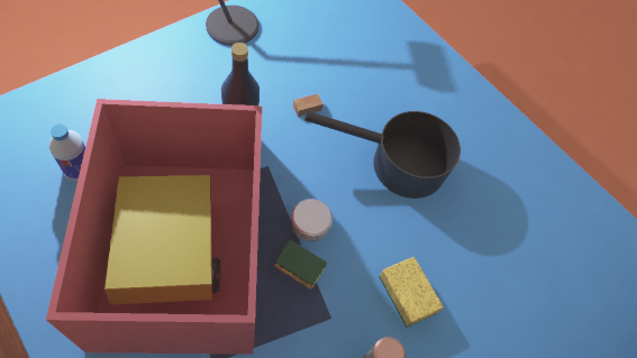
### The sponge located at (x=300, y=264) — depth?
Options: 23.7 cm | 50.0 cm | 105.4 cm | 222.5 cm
105.4 cm

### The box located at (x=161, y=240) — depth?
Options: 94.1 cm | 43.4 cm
94.1 cm

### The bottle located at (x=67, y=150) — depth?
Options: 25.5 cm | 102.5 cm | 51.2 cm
102.5 cm

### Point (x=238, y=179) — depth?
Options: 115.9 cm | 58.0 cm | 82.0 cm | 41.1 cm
115.9 cm

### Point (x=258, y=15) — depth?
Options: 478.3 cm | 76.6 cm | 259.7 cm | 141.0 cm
141.0 cm

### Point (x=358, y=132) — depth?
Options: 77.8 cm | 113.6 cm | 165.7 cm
113.6 cm

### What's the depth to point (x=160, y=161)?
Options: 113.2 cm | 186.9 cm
113.2 cm

